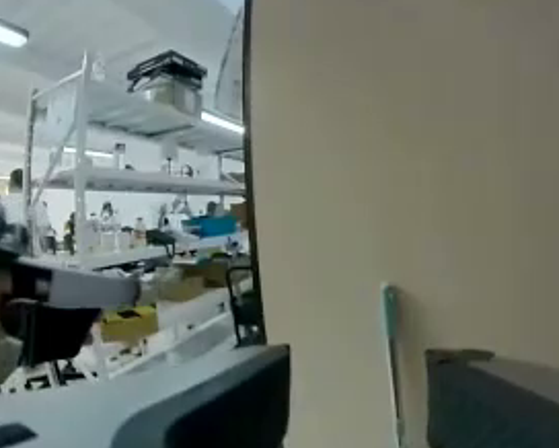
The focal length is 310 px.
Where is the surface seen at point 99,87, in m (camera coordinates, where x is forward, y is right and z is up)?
(1.679, -1.083, 0.764)

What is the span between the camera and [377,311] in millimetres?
551

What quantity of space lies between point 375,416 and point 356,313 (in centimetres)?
22.7

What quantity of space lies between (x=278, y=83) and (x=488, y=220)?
19.94 inches

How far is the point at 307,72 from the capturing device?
23.68 inches

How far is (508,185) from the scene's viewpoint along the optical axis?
407mm

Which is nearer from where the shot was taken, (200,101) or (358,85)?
(358,85)

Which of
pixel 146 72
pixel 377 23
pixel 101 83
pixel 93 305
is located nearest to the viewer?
pixel 93 305

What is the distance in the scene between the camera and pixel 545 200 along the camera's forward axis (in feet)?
1.22

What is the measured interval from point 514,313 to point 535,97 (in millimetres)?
368

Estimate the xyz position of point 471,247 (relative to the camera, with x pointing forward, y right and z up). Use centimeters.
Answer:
(44.8, 31.4, -4.4)

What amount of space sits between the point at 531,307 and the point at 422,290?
0.19m

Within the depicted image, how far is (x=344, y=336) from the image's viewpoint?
0.59 metres

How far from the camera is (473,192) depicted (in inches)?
17.35

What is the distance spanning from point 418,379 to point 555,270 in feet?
1.04

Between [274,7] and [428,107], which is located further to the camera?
[274,7]

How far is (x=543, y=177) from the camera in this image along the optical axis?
0.37 metres

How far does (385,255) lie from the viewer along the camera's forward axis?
536 mm

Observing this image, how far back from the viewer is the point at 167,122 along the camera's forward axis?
7.578ft

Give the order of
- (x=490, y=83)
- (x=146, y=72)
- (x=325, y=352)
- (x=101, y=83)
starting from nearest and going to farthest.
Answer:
(x=490, y=83), (x=325, y=352), (x=101, y=83), (x=146, y=72)

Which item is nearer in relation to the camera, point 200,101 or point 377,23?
point 377,23

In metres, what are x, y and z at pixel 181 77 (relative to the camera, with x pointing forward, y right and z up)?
(2.135, -0.739, 1.038)

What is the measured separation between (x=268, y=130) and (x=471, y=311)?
53.9cm
